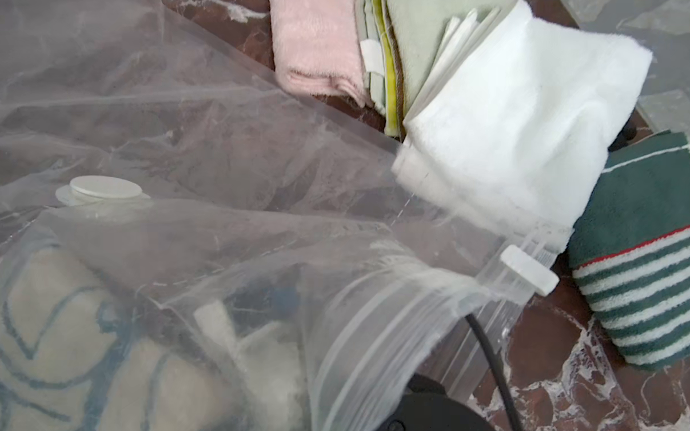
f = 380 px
Q1. Does the camera see the spot at x=602, y=239 at a greater distance than the spot at x=675, y=22?
A1. no

Q2. Which is the far one, the spot at x=315, y=110 or the spot at x=98, y=163?
A2. spot at x=315, y=110

Q3. What's the depth to the spot at x=390, y=129, in cm?
A3. 38.0

Q4. The spot at x=467, y=32: more than 20 centimetres from the lens or not?
A4. yes

Q5. From this vantage point, how far off is the spot at x=232, y=94, in cm?
A5. 37.1

